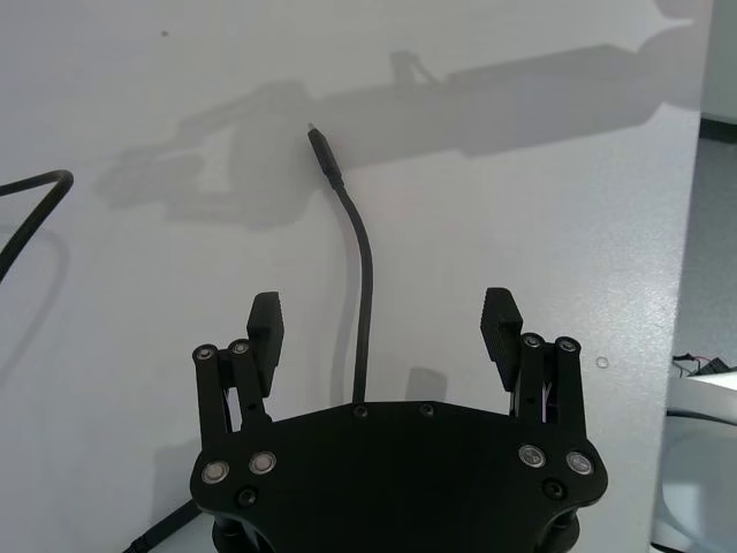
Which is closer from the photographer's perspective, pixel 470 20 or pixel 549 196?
pixel 549 196

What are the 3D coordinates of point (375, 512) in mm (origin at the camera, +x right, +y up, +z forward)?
(1, -45, 87)

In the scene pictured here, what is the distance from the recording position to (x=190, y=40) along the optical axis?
0.30 meters

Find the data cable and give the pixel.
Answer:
[366,277]

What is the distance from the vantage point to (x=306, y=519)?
0.281ft

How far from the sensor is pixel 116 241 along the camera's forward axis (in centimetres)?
23.8

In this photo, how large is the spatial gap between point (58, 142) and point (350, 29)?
191 millimetres

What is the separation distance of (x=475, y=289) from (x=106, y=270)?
0.603 ft

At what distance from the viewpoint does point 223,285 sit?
0.730 feet

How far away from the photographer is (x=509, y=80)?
262mm

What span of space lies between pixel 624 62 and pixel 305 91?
0.609 ft

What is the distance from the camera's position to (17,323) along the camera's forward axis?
0.730 ft

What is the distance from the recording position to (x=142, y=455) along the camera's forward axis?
192 mm

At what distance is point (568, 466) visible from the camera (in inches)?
3.80

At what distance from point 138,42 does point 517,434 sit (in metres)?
0.33

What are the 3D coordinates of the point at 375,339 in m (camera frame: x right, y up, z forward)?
(0.003, -0.027, 0.205)

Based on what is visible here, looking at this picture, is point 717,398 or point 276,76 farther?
point 717,398

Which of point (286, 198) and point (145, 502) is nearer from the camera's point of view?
point (145, 502)
